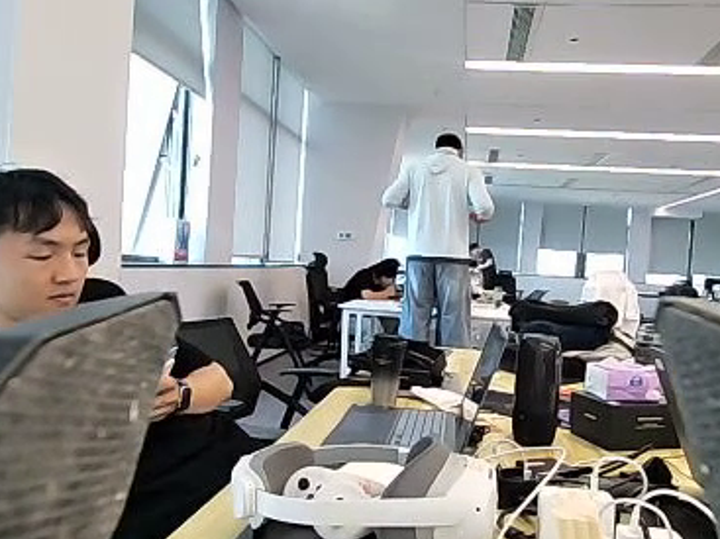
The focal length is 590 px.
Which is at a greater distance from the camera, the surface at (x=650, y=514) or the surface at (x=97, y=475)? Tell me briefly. Looks like the surface at (x=650, y=514).
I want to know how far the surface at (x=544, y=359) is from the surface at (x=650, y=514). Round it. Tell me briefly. 23 in or so.
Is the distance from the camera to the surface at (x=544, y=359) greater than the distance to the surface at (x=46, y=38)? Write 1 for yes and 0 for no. 0
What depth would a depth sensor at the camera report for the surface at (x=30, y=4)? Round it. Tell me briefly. Close to 57 in.
